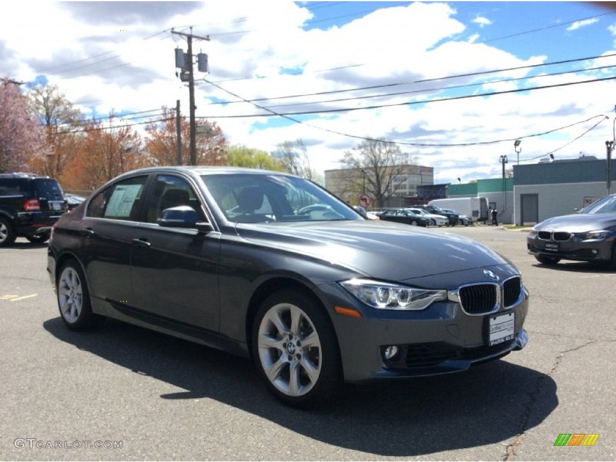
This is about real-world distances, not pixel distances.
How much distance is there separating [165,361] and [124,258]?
953 millimetres

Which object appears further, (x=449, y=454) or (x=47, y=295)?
(x=47, y=295)

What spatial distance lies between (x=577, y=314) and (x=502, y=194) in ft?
212

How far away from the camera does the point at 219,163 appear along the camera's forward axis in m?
57.4

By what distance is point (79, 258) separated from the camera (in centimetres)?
568

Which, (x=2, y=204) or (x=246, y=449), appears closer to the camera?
(x=246, y=449)

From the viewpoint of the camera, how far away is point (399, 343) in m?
3.40

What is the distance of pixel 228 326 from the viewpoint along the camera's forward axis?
4160mm

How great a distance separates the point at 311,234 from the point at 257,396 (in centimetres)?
117

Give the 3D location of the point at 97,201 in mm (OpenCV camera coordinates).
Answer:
(-2110, -293, 5887)

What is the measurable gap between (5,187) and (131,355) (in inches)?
464

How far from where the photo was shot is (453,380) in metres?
4.29

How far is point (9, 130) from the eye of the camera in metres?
32.7

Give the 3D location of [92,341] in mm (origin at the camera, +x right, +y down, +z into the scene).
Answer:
(-2023, 1041, 5500)

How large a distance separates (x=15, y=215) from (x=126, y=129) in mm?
39715

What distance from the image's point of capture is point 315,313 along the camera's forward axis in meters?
3.58

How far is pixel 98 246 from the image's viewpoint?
541cm

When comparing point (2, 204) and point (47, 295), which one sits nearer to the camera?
point (47, 295)

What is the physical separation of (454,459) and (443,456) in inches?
2.5

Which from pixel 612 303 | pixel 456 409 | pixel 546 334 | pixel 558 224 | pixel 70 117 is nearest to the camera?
pixel 456 409

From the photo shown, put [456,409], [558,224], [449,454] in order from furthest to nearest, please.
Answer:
[558,224] > [456,409] > [449,454]

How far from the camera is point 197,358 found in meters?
4.96

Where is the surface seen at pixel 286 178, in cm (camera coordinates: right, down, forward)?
(-20, -49, 543)
